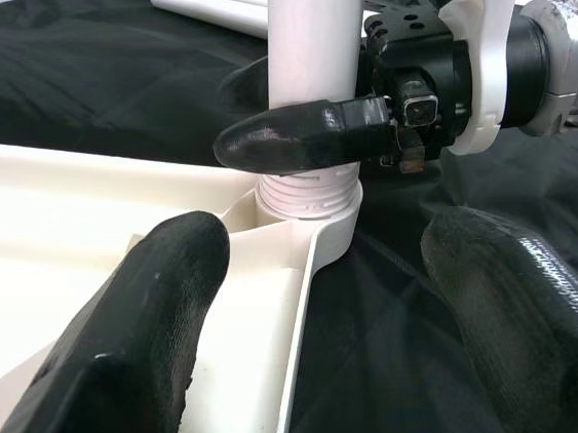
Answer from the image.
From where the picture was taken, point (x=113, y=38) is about 38.1 centimetres away.
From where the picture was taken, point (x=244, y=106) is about 21.3 centimetres away.
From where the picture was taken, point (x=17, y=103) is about 30.3 centimetres away.
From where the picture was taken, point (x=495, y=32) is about 14.2 centimetres away.
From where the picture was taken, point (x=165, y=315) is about 6.5 centimetres away.
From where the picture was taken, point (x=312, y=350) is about 18.7 centimetres away.
